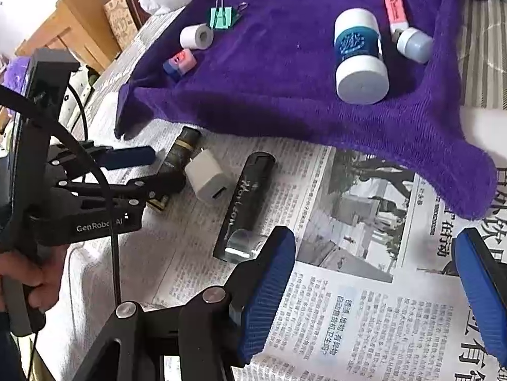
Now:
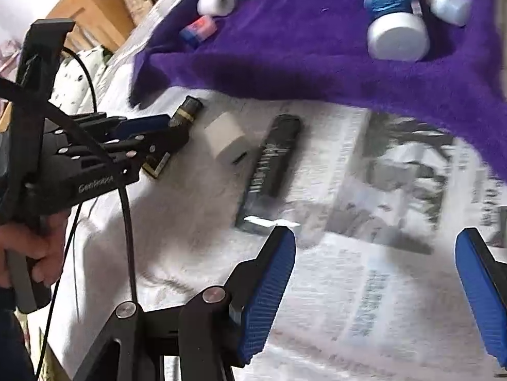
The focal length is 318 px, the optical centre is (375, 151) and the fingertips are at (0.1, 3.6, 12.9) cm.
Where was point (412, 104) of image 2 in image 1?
[374, 142]
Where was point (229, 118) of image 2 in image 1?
[209, 154]
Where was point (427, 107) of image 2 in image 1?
[388, 146]
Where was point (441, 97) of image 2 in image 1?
[401, 136]
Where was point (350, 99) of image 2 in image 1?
[317, 138]
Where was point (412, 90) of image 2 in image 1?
[374, 130]
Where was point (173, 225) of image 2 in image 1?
[158, 255]
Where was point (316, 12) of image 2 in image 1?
[292, 47]
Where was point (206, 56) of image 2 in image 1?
[187, 91]
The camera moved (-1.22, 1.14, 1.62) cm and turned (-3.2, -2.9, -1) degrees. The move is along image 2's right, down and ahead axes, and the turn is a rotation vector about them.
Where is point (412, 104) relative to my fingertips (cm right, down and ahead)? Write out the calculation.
Match in image 1: (374, 142)
Lens distortion: small
Without the rotation = (374, 142) rotated by (3.2, 2.9, 1) degrees = (390, 124)
Parallax in x = 390 − 412 = -22 px
Pixels from centre = 390 − 375 = 15 px
Depth = (focal length × move right − pixels from centre × move ahead) / parallax = (318 × (-1.22) − 15 × 1.62) / (-22) = (-387.96 − 24.3) / (-22) = -412.26 / (-22) = 18.7 cm
Right of the camera = (x − centre x) × depth / focal length = (412 − 375) × 18.7 / 318 = 2.2 cm
Down from the camera = (y − centre y) × depth / focal length = (104 − 151) × 18.7 / 318 = -2.8 cm
From the fingertips = (right, down, depth) − fingertips = (2.2, -2.8, 18.7) − (0.1, 3.6, 12.9) = (2.1, -6.4, 5.8) cm
Would the fingertips close on that exact spot? no
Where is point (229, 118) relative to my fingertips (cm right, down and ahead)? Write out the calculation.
Match in image 1: (209, 154)
Lens distortion: too large to triangulate
Depth by eye ≈ 19.4 cm
Right of the camera ≈ -9.7 cm
Down from the camera ≈ -2.1 cm
From the fingertips = (right, down, depth) − fingertips = (-9.7, -2.1, 19.4) − (0.1, 3.6, 12.9) = (-9.8, -5.7, 6.5) cm
Would the fingertips close on that exact spot? no
